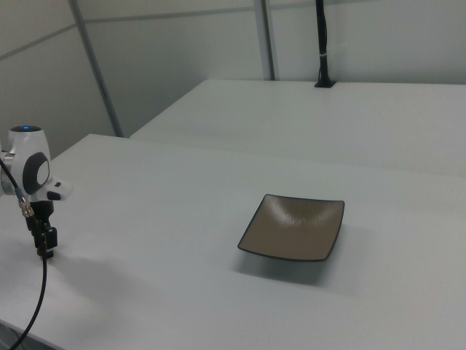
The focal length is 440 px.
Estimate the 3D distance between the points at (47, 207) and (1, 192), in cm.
15.7
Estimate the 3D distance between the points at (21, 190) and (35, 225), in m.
0.19
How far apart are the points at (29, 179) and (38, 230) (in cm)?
22.4
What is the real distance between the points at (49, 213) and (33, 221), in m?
0.06
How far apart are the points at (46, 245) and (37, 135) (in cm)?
29.2
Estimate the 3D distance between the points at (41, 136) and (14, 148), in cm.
7.5
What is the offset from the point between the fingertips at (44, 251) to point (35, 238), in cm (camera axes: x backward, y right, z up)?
-0.3, -2.5, 3.3
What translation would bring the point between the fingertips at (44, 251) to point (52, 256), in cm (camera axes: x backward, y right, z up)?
2.8, 3.3, -0.9
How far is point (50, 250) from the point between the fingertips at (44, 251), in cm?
5.1
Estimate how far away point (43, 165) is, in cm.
100.6
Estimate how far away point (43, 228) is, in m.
1.12
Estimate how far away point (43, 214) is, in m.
1.11
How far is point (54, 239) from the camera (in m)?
1.13
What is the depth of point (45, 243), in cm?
114.3
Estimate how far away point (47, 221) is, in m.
1.13
